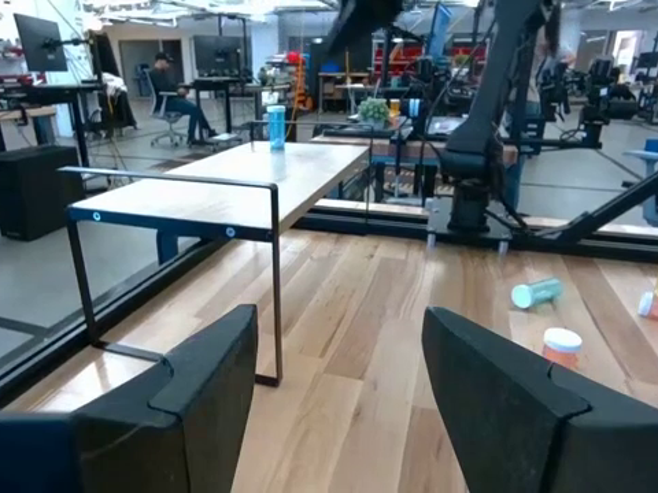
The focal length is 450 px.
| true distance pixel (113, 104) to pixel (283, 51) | 166.6 centimetres. |
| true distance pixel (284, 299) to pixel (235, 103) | 444.5 centimetres. |
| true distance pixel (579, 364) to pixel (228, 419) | 43.0 centimetres. |
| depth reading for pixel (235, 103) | 458.6 centimetres. |
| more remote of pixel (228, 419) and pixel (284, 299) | Pixel (284, 299). |
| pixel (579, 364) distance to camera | 41.8 centimetres. |
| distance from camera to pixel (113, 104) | 405.6 centimetres. |
